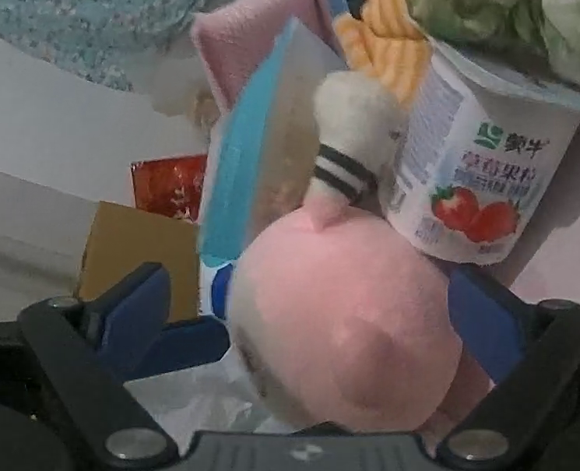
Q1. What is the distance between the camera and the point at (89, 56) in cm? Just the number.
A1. 209.3

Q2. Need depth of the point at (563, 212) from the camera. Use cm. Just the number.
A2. 17.0

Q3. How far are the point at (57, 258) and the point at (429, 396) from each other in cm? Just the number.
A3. 197.8

